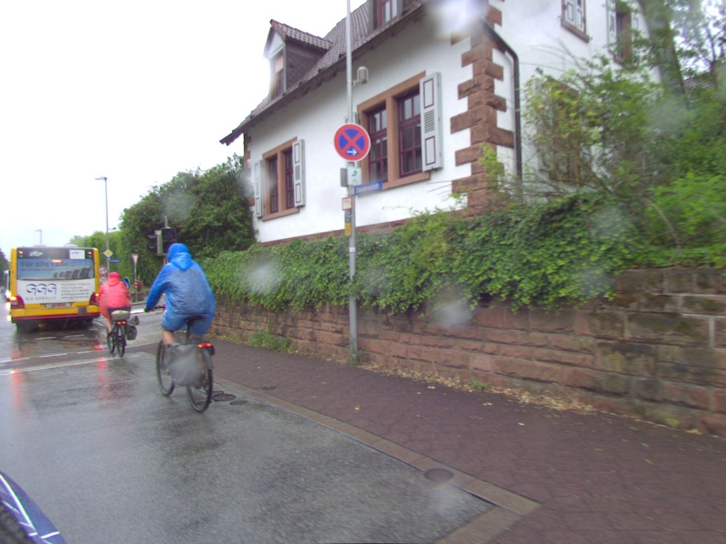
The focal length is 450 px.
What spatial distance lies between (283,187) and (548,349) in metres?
10.4

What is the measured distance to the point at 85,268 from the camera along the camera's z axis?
15.5 m

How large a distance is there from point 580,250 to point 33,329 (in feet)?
53.5

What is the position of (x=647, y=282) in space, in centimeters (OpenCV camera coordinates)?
(269, 9, 423)

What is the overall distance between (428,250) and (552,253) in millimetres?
1747

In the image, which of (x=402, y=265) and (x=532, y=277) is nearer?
(x=532, y=277)

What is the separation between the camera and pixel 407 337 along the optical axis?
21.3ft

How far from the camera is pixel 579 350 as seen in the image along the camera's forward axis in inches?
182

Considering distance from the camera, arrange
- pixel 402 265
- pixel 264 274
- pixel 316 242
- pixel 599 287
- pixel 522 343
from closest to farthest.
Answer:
pixel 599 287 → pixel 522 343 → pixel 402 265 → pixel 264 274 → pixel 316 242

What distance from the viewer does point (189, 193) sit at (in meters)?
15.2

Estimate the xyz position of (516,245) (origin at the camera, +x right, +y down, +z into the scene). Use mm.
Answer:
(1810, -306, 5300)

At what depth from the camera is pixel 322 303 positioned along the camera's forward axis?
8.04 metres

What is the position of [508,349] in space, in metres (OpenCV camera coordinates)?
(1.68, 0.87, 5.19)

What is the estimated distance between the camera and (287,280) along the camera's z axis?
30.0 feet

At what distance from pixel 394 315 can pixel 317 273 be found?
101 inches

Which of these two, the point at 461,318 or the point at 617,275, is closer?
the point at 617,275

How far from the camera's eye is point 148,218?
567 inches

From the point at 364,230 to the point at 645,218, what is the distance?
6.46 metres

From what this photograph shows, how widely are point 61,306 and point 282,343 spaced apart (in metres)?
10.2

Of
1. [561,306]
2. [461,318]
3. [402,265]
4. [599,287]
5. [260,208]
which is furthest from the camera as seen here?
[260,208]

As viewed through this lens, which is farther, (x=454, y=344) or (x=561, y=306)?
(x=454, y=344)

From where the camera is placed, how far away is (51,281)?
14939 mm

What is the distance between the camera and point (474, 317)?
18.3 feet
